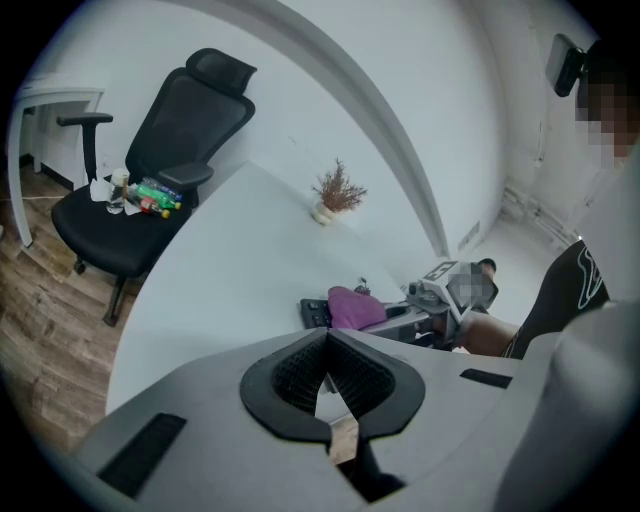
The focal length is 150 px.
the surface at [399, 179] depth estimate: 1.062 m
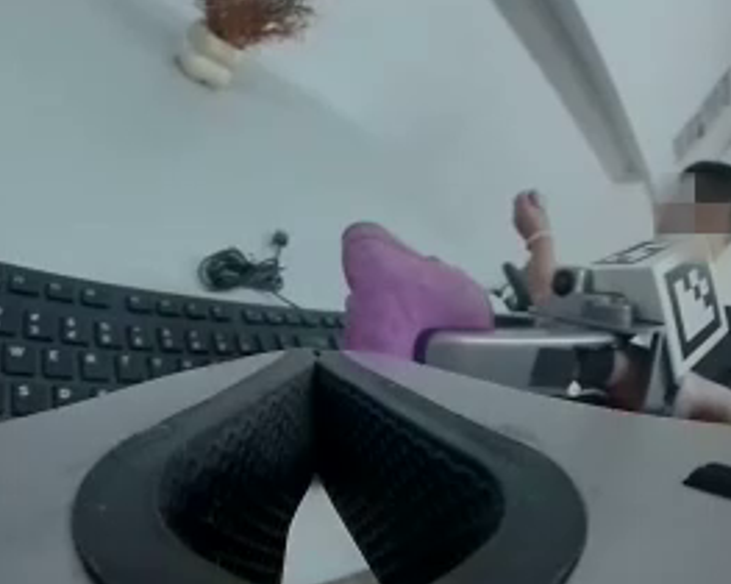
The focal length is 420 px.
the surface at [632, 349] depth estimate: 0.227 m
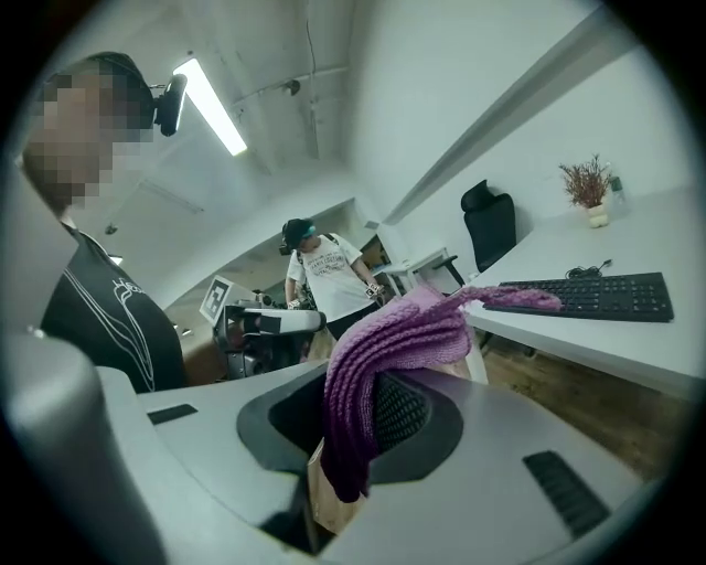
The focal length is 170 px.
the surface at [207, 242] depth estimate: 2.429 m
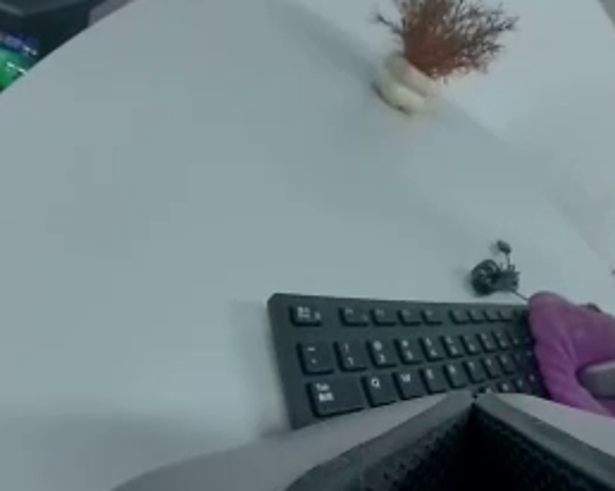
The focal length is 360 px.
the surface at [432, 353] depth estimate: 0.195 m
